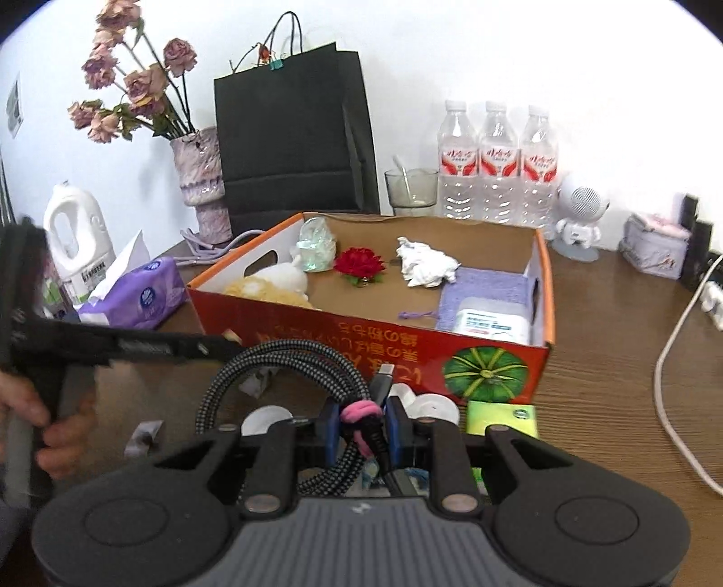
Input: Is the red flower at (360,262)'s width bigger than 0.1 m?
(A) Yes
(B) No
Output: B
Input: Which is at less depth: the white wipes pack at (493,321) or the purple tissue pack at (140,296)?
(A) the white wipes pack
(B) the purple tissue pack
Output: A
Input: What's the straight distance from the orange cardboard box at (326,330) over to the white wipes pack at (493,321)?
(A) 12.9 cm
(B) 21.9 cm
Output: A
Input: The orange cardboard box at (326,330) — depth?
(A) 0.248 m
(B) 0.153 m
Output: A
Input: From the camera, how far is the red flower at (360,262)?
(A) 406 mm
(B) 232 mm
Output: A
